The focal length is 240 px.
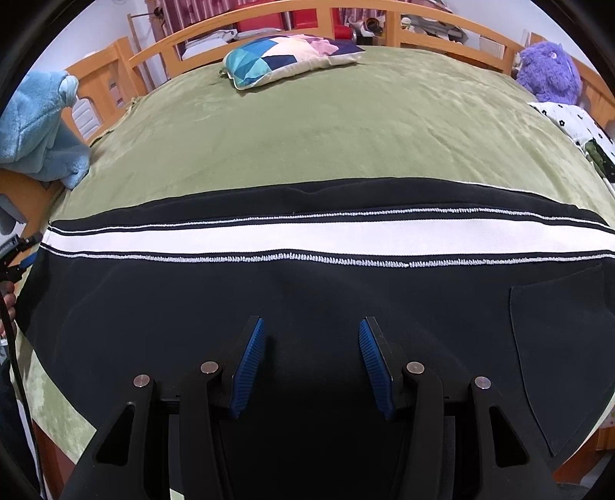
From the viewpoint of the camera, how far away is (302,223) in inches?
7.23

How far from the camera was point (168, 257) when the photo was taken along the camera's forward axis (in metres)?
0.185

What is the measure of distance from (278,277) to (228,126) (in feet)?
1.014

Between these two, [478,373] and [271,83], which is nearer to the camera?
[478,373]

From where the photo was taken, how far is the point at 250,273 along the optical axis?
16.7 centimetres

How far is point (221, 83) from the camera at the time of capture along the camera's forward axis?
1.671 ft

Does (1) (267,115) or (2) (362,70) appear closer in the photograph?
(1) (267,115)

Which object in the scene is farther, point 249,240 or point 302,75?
point 302,75

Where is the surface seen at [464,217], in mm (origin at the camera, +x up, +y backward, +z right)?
(36, -161, 123)

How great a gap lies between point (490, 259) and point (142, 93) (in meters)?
1.327

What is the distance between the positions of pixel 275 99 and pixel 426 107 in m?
0.281

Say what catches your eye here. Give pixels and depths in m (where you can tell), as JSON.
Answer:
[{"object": "patchwork pillow", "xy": [288, 58]}, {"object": "purple plush toy", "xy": [550, 73]}, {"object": "back pocket", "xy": [557, 346]}, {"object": "spotted cloth", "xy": [569, 119]}, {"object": "green bedspread", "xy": [346, 127], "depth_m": 0.285}, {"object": "blue plush blanket", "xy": [39, 131]}]

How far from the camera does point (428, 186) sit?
0.582 ft

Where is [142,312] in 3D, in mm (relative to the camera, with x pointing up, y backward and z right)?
(-42, -157, -141)

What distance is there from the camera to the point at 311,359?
0.427 feet

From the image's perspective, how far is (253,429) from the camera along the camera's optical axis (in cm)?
11.1

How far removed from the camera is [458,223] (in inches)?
6.32

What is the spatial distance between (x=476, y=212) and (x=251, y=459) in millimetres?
241
